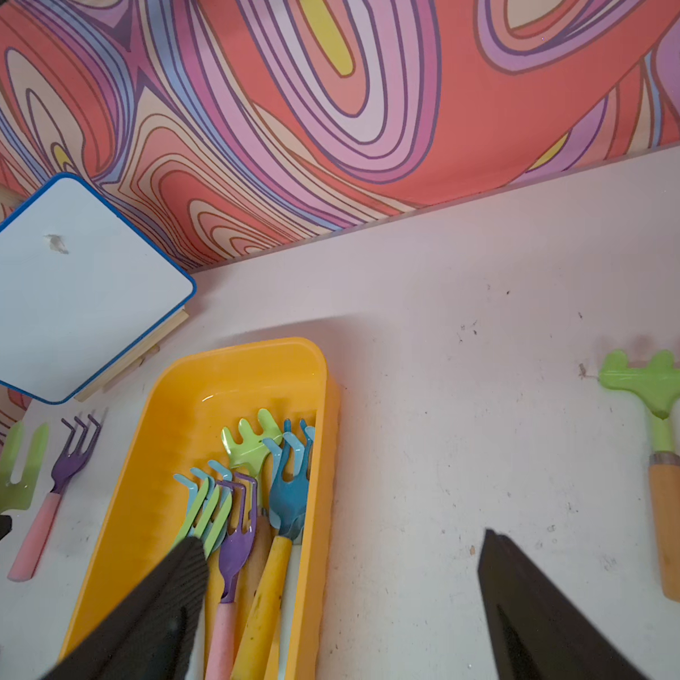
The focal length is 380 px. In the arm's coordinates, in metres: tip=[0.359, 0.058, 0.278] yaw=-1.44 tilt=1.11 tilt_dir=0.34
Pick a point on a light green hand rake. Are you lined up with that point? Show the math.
Light green hand rake: at (658, 383)
Spot straight below the gripper: (480, 601)
Offset right in the image ≈ 0.168 m
Offset up in the image ≈ 0.138 m
Image right, in the arm's axes = (cos(yaw), sin(yaw)) = (cos(-1.44), sin(-1.44)) = (0.130, -0.991)
Image up, in the arm's axes = (-sin(yaw), cos(yaw)) = (0.991, 0.130)
Move = offset right × image right + offset up × image up = 0.168 × (0.130, -0.991) + 0.138 × (0.991, 0.130) = (0.159, -0.149) m
Goal = tip + move = (0.359, 0.058) + (0.159, -0.149) = (0.518, -0.091) m
Length of the move = √(0.159² + (-0.149)²) = 0.218 m
Lined up (within 0.02 m)? 0.218 ≥ 0.02, so no
